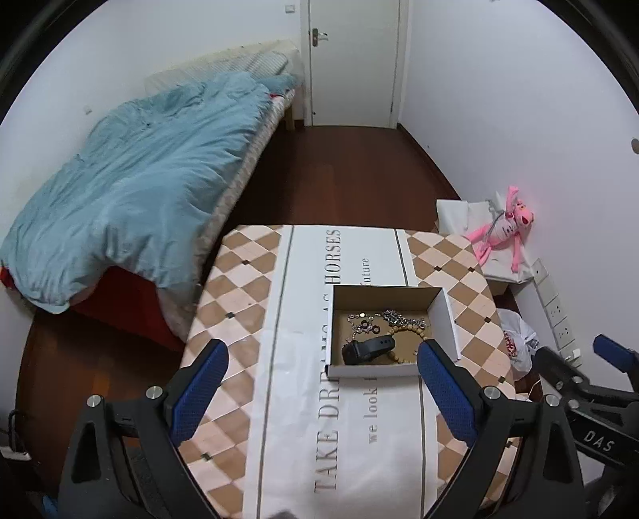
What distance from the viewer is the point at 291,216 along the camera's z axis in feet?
4.12

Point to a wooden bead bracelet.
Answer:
[407,333]

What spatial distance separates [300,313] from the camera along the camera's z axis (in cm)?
40.1

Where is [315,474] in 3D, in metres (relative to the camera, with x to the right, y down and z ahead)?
(-0.008, 0.271, 0.244)

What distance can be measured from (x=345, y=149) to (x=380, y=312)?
1738 mm

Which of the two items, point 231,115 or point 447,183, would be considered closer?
point 231,115

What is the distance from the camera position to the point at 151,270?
380 millimetres

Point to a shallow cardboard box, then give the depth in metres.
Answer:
(443, 319), 0.336 metres

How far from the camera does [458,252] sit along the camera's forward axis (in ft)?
1.59

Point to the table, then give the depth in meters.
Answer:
(240, 287), 0.433 meters

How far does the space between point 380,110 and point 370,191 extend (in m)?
1.28

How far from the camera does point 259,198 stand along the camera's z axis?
1368 millimetres

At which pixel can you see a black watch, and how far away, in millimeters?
[365,349], 310 millimeters

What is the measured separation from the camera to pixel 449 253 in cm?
48.3

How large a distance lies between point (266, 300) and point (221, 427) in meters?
0.23

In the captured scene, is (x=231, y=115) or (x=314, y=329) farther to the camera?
(x=231, y=115)

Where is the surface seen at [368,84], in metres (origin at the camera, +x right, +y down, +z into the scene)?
(0.440, -1.741, 1.763)

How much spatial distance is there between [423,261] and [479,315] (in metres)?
0.16

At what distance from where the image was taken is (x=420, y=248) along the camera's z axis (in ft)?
1.61

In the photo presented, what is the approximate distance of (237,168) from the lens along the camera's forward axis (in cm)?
68.0
